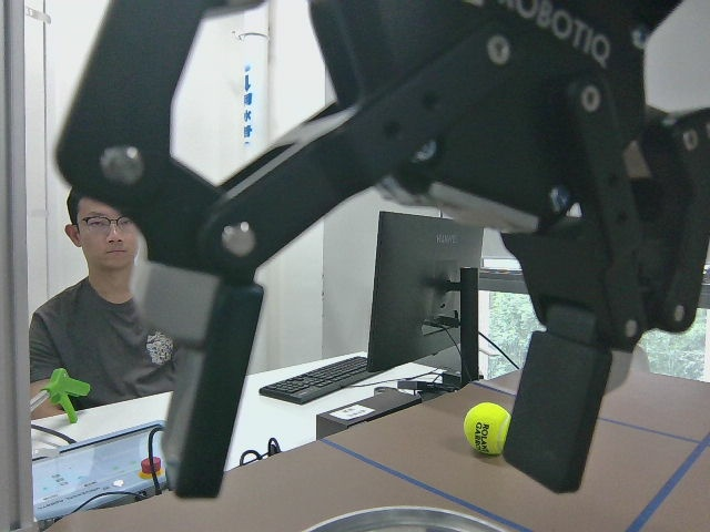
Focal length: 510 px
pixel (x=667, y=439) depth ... 76.4 centimetres.
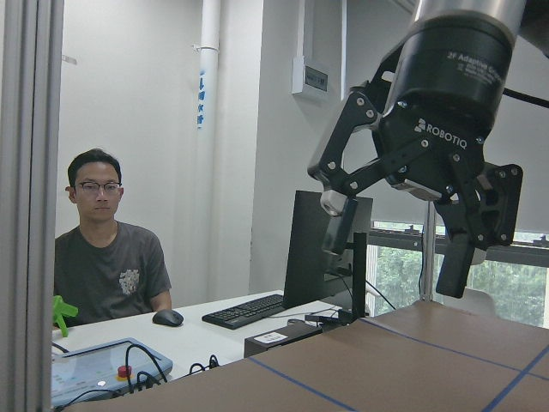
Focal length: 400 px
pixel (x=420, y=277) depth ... 137.4 centimetres.
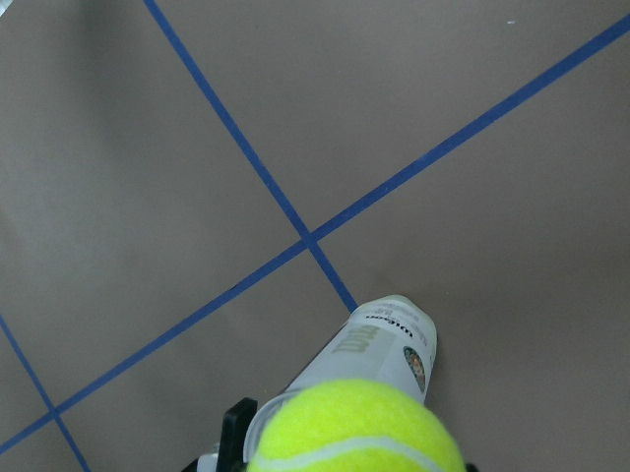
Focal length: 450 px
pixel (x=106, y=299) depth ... 50.0 centimetres.
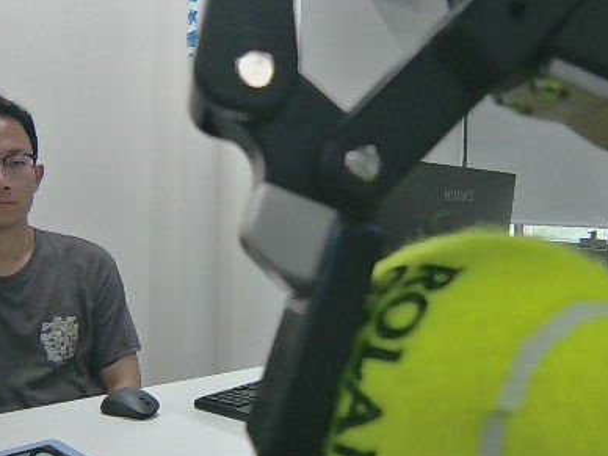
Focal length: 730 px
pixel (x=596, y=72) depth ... 11.1 centimetres.
